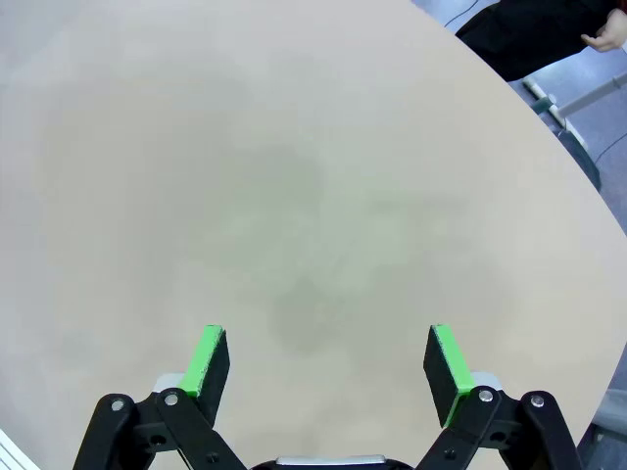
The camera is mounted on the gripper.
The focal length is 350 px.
In this photo, of the surface at (568, 255) and the surface at (362, 372), the one closer to the camera is the surface at (362, 372).
Between the surface at (538, 217) and the surface at (362, 372), the distance is 9.2 in.
A straight line from the surface at (587, 143) to the surface at (576, 336) would be 71.7 in long.
From where the picture was taken, the surface at (378, 76) is about 11.7 in away.
Seen from the camera, of the surface at (538, 217) and the surface at (73, 377) the further one is the surface at (538, 217).
Measured from the camera, the closer of the surface at (587, 143) and the surface at (576, 336) is the surface at (576, 336).
